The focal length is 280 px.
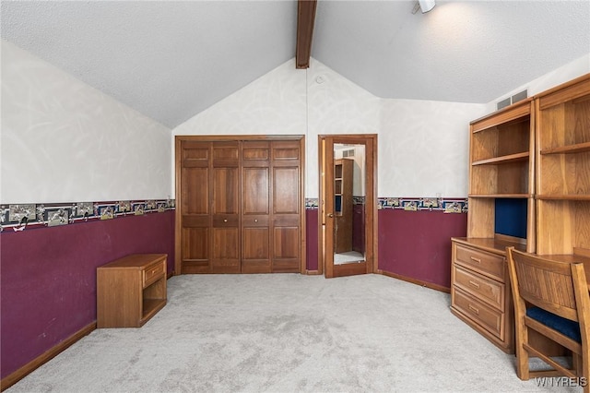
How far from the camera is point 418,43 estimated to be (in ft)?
9.62

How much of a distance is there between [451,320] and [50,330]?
3.51m

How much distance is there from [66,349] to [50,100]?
2.02m

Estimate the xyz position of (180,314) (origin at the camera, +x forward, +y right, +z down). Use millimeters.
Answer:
(2912, -1208, 1237)

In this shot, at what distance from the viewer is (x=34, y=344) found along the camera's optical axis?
6.66 ft

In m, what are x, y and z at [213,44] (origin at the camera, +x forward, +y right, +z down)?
(3.10, -0.91, -1.70)

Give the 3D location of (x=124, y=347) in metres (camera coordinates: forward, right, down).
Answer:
(2.29, -1.41, 1.25)

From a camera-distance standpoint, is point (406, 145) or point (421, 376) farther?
point (406, 145)

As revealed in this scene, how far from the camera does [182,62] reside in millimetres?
3072

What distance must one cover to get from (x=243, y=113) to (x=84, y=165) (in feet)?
7.83

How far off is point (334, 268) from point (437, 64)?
9.74 feet

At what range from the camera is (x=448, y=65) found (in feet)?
9.73

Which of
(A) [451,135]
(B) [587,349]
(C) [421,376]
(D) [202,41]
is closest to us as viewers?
(B) [587,349]

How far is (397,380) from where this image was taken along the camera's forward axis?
1874mm

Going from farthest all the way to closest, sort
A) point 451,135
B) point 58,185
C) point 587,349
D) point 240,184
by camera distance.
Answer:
point 240,184 → point 451,135 → point 58,185 → point 587,349

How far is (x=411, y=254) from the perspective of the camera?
157 inches

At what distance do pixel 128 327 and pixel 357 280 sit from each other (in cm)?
283

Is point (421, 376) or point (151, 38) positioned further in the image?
point (151, 38)

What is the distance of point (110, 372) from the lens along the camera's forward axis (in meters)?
1.97

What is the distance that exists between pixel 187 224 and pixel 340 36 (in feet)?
11.5

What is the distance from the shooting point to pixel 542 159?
2137mm

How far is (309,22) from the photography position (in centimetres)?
314

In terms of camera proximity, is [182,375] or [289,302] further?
[289,302]
